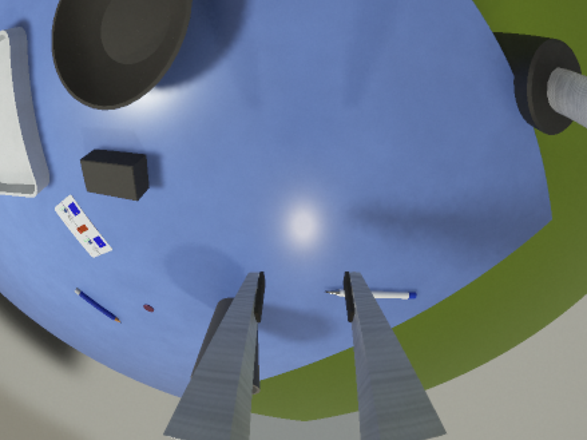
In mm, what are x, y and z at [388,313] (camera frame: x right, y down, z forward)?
(130, 128, 319)

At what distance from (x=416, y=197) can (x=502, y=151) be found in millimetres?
97

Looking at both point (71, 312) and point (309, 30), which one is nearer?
point (309, 30)

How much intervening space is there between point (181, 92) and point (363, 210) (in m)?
0.176

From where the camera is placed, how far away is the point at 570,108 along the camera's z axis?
0.097 metres

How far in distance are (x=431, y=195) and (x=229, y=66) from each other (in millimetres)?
195

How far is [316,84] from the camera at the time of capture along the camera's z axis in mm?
157

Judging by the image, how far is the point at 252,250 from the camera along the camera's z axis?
25.0cm

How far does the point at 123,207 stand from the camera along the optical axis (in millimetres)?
221

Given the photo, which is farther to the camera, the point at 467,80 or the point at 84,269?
the point at 84,269

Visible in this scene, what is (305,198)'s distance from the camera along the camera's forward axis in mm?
212

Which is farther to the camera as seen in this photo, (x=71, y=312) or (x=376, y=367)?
(x=71, y=312)

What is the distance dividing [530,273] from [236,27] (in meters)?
2.382

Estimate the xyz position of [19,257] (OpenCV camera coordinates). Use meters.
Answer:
(-0.543, 0.068, 0.293)

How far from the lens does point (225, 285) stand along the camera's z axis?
0.937 feet

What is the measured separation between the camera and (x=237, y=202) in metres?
0.216

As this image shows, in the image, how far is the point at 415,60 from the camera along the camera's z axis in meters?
0.140
